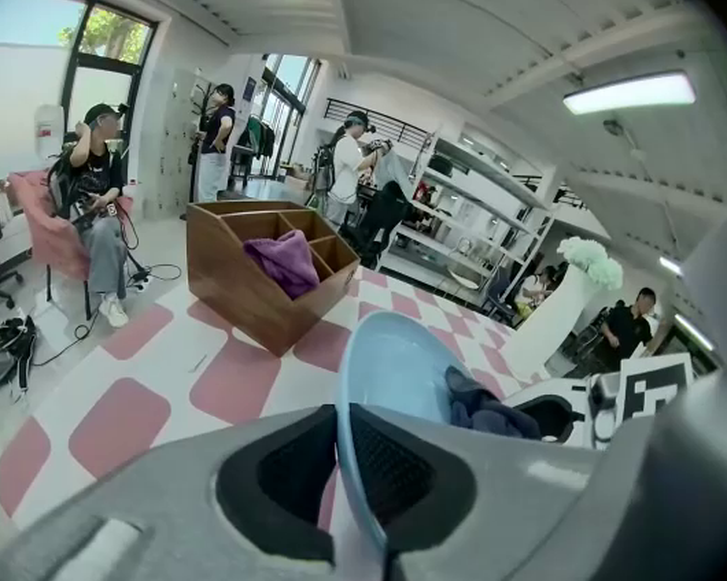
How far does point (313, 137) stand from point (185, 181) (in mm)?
4794

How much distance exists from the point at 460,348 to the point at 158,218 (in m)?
3.097

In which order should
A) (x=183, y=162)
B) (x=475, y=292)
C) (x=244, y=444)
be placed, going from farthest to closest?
(x=475, y=292) > (x=183, y=162) > (x=244, y=444)

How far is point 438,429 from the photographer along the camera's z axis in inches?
2.96

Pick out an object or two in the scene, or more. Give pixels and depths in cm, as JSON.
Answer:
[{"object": "plate", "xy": [380, 381], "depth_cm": 15.6}]

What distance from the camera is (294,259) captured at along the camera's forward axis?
0.182m

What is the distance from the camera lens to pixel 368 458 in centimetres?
8.2

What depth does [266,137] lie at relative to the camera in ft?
11.744

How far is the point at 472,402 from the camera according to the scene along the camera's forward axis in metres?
0.185

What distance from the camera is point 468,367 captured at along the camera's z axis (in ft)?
1.068

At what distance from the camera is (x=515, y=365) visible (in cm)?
38.1

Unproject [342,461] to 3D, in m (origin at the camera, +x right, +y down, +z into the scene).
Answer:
(-0.009, 0.091, 0.090)

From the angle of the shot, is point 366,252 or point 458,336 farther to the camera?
point 366,252

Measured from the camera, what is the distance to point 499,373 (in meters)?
0.349

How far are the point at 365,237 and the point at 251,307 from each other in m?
2.179

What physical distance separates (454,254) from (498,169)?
49.28 inches

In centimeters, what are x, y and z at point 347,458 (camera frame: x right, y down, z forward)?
(-0.6, 8.8, 8.9)

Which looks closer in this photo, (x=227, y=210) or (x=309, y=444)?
(x=309, y=444)
